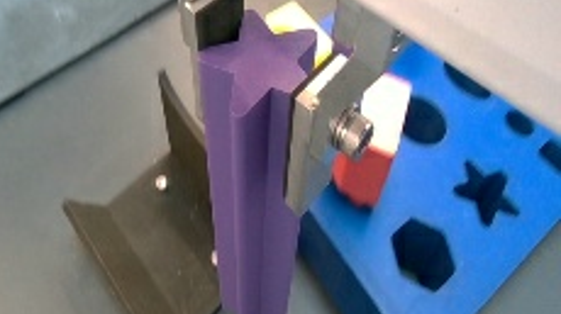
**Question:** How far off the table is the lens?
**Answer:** 273 mm

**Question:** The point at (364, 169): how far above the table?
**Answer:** 83 mm

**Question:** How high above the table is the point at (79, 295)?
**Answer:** 0 mm

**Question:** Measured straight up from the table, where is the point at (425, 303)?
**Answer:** 50 mm

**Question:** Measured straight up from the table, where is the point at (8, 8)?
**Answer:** 44 mm

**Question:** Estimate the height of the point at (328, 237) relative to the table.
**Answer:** 48 mm

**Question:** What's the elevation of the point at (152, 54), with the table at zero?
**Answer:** 0 mm

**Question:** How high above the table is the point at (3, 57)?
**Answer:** 24 mm

